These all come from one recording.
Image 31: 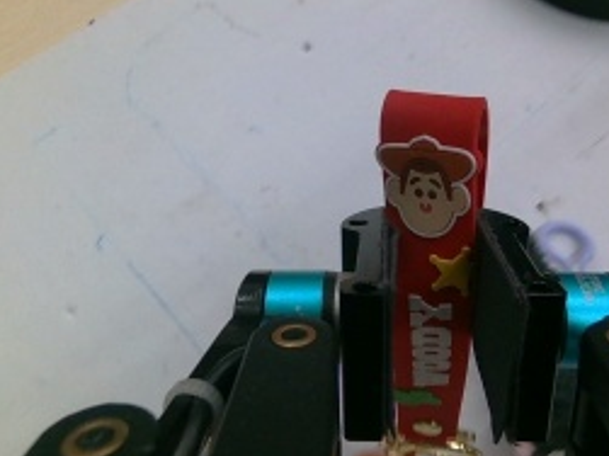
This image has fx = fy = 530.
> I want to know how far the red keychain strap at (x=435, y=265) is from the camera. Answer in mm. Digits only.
96
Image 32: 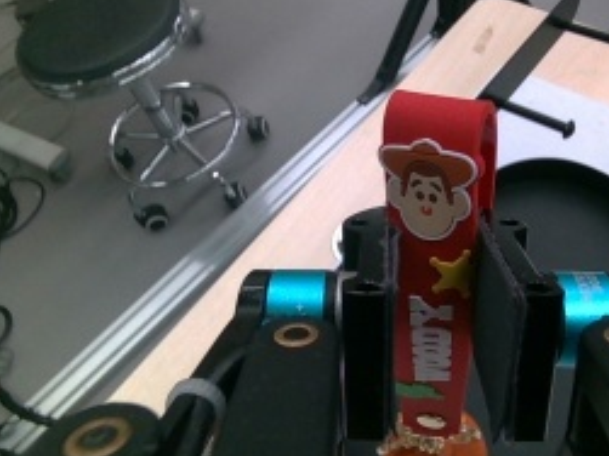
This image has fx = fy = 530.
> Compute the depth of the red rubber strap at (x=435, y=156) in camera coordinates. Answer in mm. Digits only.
86
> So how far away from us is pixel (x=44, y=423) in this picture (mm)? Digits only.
1100
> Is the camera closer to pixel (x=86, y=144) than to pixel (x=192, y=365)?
no
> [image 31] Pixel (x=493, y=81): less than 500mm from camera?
yes
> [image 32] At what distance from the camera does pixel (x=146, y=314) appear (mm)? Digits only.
1223
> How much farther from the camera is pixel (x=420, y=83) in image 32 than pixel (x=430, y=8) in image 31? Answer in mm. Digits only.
247
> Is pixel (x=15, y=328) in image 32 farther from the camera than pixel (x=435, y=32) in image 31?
yes
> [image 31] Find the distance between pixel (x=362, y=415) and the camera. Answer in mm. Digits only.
83
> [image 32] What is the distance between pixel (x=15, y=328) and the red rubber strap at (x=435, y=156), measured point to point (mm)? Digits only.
1382
